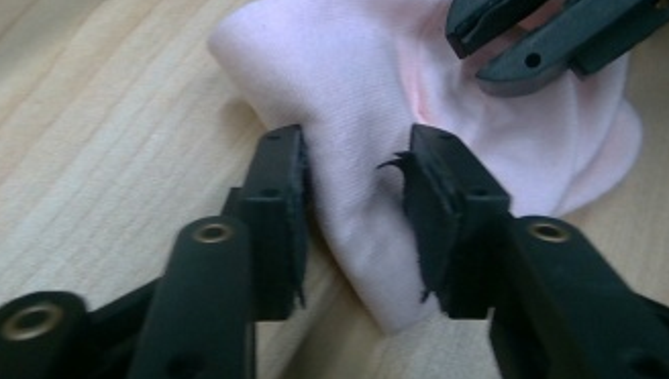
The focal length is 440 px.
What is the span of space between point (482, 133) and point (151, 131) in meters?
0.084

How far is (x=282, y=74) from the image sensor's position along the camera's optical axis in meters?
0.091

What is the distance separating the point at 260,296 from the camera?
0.239 feet

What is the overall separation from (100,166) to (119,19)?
4.9 cm

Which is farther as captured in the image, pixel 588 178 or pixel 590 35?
pixel 588 178

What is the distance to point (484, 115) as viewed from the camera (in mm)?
111

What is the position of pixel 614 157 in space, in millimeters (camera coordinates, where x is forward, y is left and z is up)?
(125, -79, 9)

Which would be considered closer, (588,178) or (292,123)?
(292,123)

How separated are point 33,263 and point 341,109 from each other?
74mm

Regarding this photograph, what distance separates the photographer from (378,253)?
0.300ft

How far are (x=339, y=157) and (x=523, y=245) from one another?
40 mm

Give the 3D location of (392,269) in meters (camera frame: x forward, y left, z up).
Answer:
(0.092, -0.012, -0.016)

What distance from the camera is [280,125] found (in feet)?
0.320

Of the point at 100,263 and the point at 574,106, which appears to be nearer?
the point at 100,263

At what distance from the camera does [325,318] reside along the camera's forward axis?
0.100 metres

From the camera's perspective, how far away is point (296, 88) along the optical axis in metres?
0.091

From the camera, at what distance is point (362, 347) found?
99mm

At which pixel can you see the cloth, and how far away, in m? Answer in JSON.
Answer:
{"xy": [372, 161], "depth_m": 0.094}
